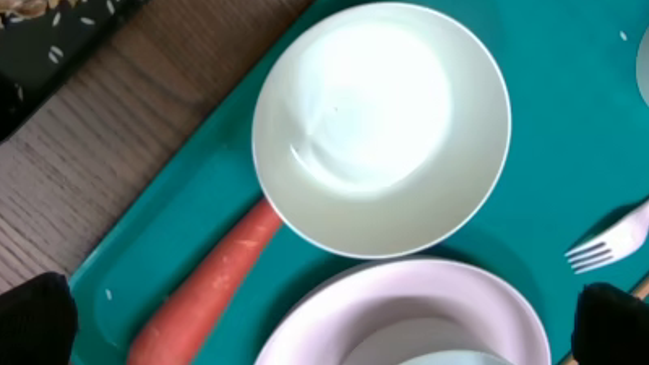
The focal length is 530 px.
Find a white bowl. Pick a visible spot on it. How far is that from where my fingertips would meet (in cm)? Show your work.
Where the fingertips would meet: at (320, 303), depth ≈ 9.5 cm
White bowl: at (383, 115), depth ≈ 28.1 cm
Forward = object depth - fingertip depth = 28.1 - 9.5 = 18.6 cm
Right of the fingertips ≈ 3.2 cm
Down from the fingertips ≈ -3.4 cm
Straight-line distance = √(forward² + right² + down²) = √(18.6² + 3.2² + (-3.4)²) = 19.2 cm
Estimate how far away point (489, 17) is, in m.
0.280
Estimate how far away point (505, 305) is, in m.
0.312
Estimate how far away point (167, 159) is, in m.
0.276
